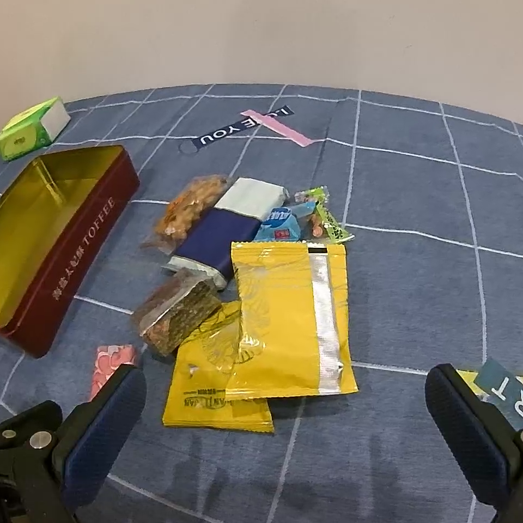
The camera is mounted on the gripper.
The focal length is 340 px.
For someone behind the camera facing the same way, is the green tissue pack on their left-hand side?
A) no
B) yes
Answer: B
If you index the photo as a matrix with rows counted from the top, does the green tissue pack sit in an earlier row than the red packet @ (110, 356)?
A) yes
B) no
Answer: A
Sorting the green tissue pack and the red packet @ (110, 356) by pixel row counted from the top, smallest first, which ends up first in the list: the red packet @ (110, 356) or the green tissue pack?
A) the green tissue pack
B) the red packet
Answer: A
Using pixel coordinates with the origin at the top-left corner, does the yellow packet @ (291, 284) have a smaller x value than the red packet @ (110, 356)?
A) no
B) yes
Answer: A
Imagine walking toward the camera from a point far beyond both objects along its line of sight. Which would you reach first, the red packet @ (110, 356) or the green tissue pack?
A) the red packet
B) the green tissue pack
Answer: B
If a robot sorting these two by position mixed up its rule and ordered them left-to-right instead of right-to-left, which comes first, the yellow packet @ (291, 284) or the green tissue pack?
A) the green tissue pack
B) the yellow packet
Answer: A
